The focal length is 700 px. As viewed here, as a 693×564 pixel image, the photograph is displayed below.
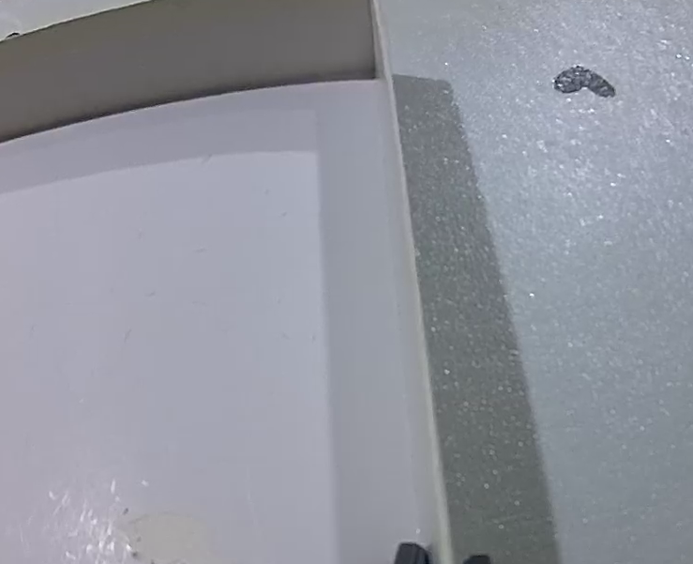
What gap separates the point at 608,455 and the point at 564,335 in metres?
0.042

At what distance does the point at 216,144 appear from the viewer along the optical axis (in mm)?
283

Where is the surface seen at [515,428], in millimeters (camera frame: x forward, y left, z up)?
(184, -46, -40)

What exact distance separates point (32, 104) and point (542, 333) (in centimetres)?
25.8

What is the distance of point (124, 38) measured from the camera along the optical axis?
0.955 ft

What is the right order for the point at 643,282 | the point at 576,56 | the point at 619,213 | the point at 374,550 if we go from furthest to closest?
the point at 576,56
the point at 619,213
the point at 643,282
the point at 374,550

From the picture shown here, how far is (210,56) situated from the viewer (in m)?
0.299

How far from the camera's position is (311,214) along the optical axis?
0.811 ft

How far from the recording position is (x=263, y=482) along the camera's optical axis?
0.181m

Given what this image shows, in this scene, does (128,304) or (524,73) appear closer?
(128,304)

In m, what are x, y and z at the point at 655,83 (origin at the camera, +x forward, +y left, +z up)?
(0.291, -0.138, 0.096)

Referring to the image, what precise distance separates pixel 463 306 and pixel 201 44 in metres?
0.173

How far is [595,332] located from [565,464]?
0.153 feet

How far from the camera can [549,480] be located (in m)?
0.173

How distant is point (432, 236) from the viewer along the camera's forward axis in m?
0.236

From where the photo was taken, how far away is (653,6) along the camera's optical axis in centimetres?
34.4

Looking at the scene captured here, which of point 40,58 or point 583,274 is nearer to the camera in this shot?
point 583,274

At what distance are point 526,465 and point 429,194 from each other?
0.364 ft

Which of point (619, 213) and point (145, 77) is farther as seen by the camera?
point (145, 77)

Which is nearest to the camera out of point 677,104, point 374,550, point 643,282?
point 374,550

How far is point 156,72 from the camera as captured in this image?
303mm

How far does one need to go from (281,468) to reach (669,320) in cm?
12.7

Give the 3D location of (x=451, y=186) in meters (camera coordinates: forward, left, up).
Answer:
(0.252, -0.038, 0.035)
